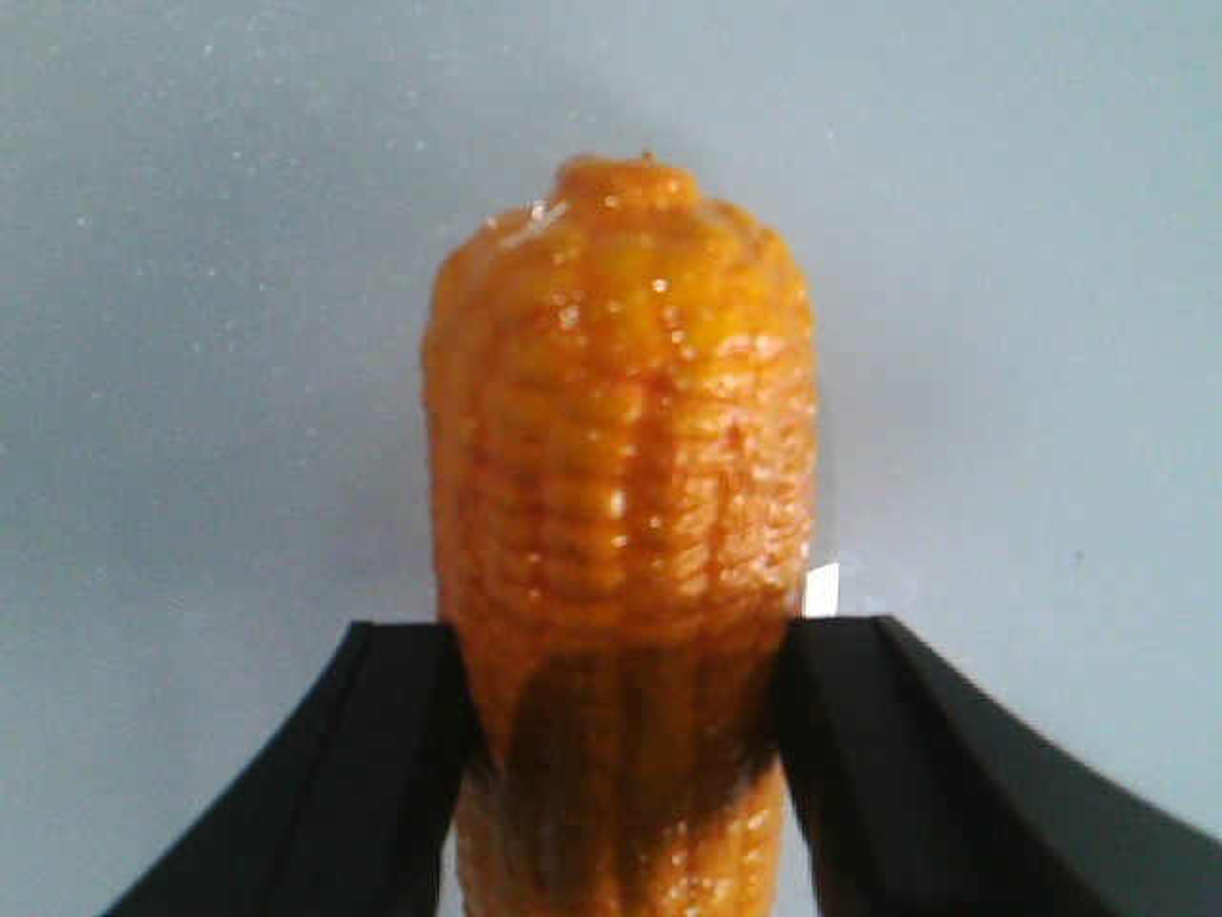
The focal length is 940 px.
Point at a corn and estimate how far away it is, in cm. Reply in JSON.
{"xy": [621, 354], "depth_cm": 8.8}
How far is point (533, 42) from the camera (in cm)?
12.2
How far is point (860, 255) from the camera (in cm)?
12.9
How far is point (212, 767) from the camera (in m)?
0.137
